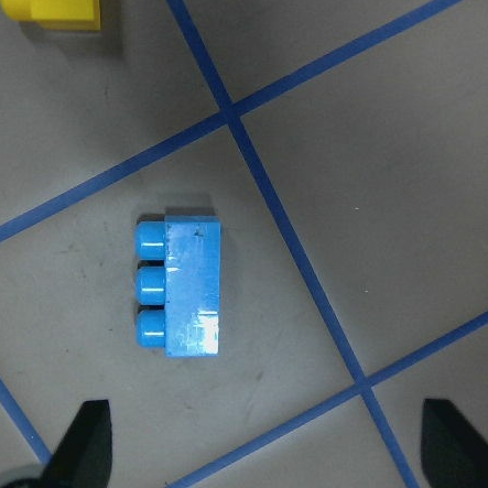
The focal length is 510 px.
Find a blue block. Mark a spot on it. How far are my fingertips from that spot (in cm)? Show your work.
Where the fingertips would meet: pixel (269, 408), depth ≈ 16.0 cm
Blue block: pixel (184, 284), depth ≈ 34.4 cm
Forward = object depth − fingertip depth = 34.4 − 16.0 = 18.4 cm
Right of the fingertips ≈ -4.3 cm
Down from the fingertips ≈ -1.8 cm
Distance = √(forward² + right² + down²) = √(18.4² + (-4.3)² + (-1.8)²) = 19.0 cm
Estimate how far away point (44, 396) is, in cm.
37.9
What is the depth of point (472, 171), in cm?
39.4
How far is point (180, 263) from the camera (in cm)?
34.1
